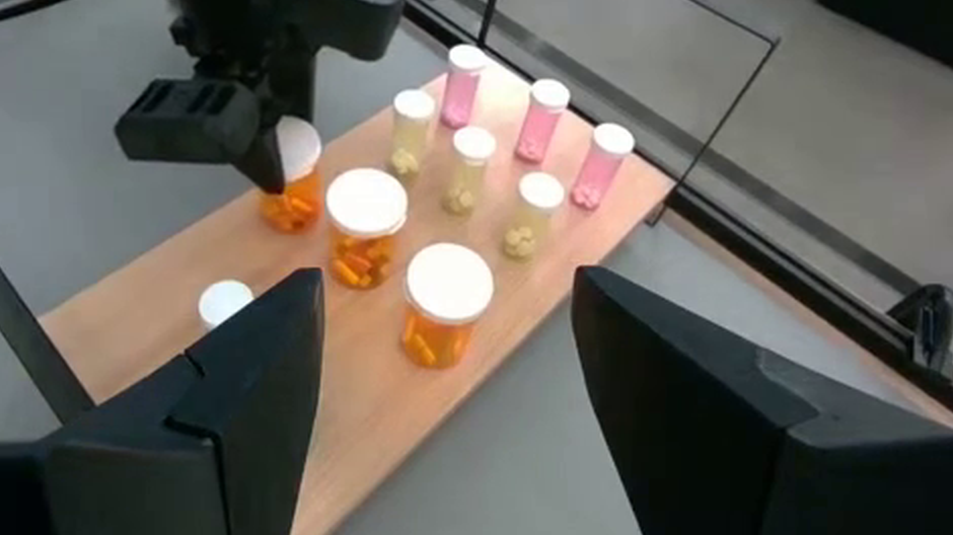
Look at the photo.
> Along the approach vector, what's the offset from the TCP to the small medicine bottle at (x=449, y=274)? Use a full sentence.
Projected onto the approach axis, the distance from the fingertips to the small medicine bottle at (x=449, y=274) comes to 20.8 cm.
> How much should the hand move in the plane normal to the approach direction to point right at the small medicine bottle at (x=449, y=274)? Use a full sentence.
To line the gripper up with the small medicine bottle at (x=449, y=274) in its own frame, it should move 1.3 cm to the right and 10.2 cm down.
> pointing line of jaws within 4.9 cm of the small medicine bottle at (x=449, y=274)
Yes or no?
No
